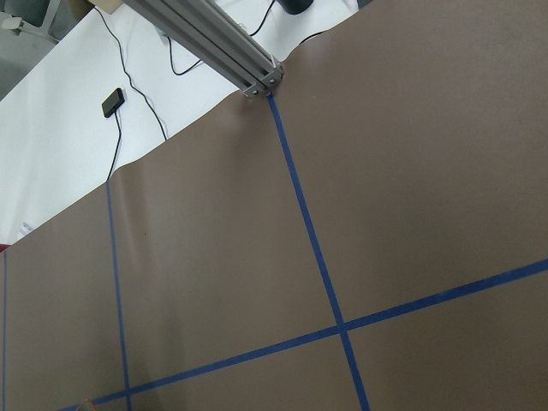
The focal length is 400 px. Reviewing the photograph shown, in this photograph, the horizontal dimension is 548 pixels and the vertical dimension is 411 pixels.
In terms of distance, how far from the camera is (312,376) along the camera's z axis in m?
0.491

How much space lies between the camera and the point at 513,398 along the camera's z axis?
379 millimetres

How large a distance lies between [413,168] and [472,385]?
0.242m

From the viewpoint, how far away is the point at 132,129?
3.185 feet

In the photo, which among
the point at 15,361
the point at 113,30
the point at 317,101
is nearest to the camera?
the point at 317,101

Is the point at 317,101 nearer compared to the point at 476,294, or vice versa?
the point at 476,294

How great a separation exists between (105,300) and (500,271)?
0.643m

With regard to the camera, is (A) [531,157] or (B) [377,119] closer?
(A) [531,157]

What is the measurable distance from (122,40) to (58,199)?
1.538 feet

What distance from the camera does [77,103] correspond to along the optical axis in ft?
3.736

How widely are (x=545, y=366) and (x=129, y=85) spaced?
1011 millimetres

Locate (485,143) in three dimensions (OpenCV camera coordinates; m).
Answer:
(0.234, -0.067, 0.437)

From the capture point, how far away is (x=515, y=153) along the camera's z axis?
420 mm

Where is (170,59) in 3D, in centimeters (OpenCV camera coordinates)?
(-24.8, -34.6, 94.6)

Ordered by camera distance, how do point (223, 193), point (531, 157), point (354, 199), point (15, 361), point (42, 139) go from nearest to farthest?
point (531, 157)
point (354, 199)
point (223, 193)
point (15, 361)
point (42, 139)

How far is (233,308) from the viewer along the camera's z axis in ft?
1.884

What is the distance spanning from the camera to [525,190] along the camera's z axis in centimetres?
40.8

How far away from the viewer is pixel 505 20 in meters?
0.451

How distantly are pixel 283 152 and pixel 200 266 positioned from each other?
0.726 feet

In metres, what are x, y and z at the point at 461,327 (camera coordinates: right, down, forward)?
(0.196, 0.130, 0.415)

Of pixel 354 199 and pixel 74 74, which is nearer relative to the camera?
pixel 354 199

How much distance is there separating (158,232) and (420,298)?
0.445 m

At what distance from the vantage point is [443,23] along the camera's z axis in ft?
1.606
